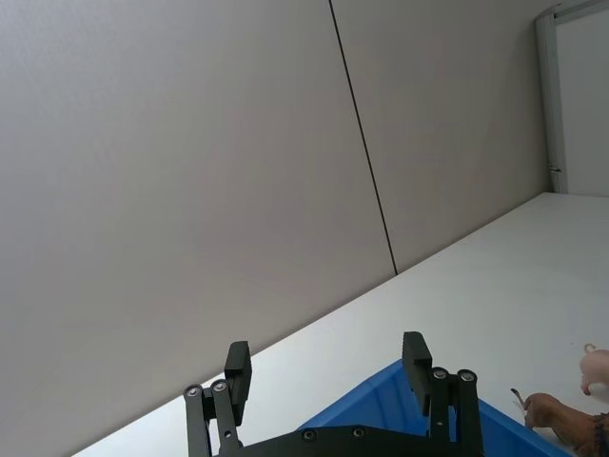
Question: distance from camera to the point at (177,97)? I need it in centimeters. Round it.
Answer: approx. 47cm

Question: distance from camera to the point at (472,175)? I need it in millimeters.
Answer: approx. 700mm

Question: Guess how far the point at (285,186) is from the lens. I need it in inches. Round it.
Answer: approx. 21in

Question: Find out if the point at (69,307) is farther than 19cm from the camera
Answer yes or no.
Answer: yes

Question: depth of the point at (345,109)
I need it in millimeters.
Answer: approx. 572mm

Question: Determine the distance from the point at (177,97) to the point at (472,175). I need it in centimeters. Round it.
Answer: approx. 53cm

